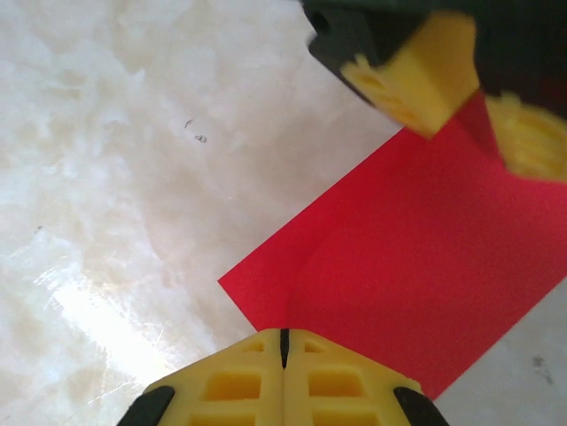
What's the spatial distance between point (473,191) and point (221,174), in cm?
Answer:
11 cm
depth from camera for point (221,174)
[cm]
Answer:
16 cm
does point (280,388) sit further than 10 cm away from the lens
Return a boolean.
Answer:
false
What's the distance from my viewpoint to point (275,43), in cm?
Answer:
17 cm
